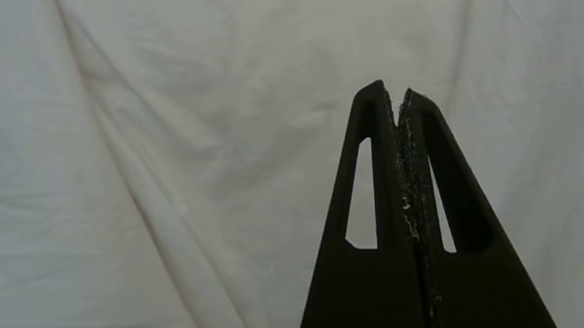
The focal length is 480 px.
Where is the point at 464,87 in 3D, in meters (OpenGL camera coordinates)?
(0.108, 0.048, -0.287)

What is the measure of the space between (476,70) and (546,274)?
128 mm

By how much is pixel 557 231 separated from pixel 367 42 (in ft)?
0.543

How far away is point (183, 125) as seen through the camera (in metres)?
0.345

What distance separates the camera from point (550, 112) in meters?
0.267

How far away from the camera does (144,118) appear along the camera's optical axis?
0.349m

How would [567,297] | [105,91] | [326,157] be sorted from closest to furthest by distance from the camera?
1. [567,297]
2. [326,157]
3. [105,91]

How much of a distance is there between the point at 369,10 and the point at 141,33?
6.25 inches

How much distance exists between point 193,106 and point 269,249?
112 millimetres

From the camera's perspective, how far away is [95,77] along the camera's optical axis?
353 mm

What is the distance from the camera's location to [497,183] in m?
0.281

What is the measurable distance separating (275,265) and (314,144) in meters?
0.091

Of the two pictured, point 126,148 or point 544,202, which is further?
point 126,148

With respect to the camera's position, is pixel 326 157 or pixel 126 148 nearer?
pixel 326 157

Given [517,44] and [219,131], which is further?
[219,131]

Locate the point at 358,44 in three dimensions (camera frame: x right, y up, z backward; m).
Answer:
(0.044, 0.079, -0.311)

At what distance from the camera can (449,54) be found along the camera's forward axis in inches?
11.58

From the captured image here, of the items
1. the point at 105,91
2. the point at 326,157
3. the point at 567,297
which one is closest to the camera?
the point at 567,297

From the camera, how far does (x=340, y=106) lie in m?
0.314

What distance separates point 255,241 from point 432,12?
198 millimetres

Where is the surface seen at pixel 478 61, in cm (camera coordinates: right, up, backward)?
(11.6, 6.4, -28.3)

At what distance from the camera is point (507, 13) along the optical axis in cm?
27.4

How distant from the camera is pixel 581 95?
0.259 meters
